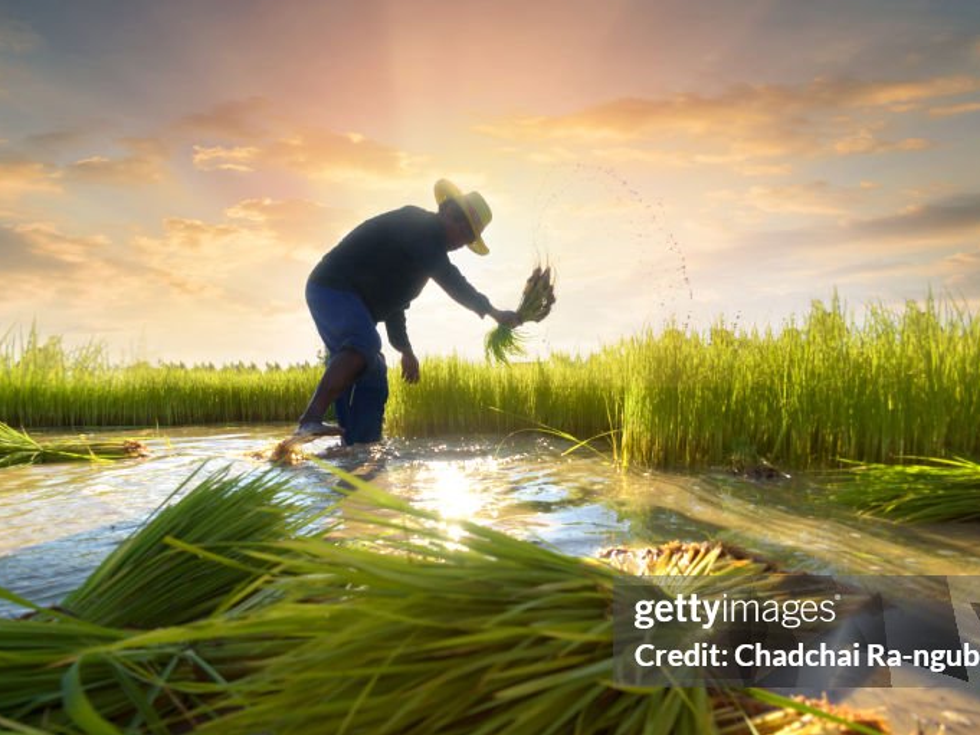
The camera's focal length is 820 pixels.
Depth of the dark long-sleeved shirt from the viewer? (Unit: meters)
4.26m
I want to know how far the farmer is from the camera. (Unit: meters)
4.33m
